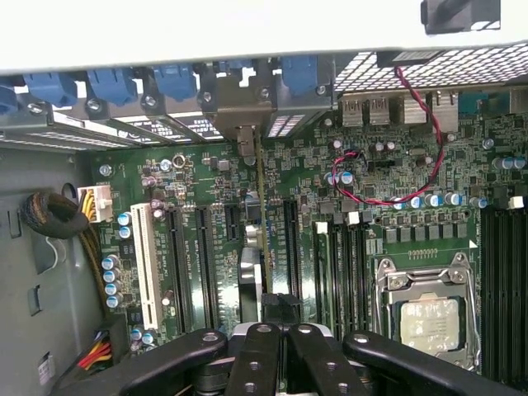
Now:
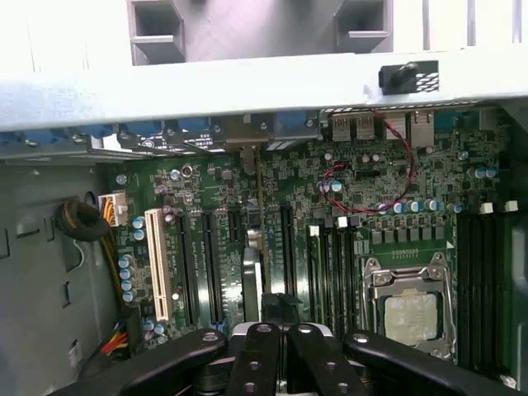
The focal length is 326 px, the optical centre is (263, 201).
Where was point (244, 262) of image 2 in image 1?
[242, 264]
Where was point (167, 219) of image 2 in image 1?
[156, 214]
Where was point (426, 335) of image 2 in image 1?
[446, 345]
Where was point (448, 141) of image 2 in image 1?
[471, 128]
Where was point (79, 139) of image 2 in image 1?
[37, 108]
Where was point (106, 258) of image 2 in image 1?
[89, 259]
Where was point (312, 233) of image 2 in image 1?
[319, 231]
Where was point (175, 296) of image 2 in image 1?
[165, 301]
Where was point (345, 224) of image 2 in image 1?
[356, 221]
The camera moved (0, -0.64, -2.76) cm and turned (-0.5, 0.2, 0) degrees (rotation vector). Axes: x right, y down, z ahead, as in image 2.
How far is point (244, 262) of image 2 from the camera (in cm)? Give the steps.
In image 1: (242, 264)
Lens distortion: small
Corrected for the turn = (242, 264) rotated by (0.5, -0.2, 0) degrees = (241, 261)
Disparity in x = 241 - 244 = -3 px, too small to triangulate
Estimated depth ~ 19.3 cm
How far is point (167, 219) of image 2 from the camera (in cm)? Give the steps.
In image 1: (156, 214)
Lens distortion: small
Corrected for the turn = (156, 214) rotated by (0.5, -0.2, 0) degrees = (155, 211)
Disparity in x = 155 - 167 = -12 px
Pixels from centre = 155 - 263 = -108 px
Depth = (focal length * move right - pixels from centre * move ahead) / disparity = (326 * 0 - (-108) * (-2.76)) / (-12) = (0 - 298.08) / (-12) = -298.08 / (-12) = 24.8 cm
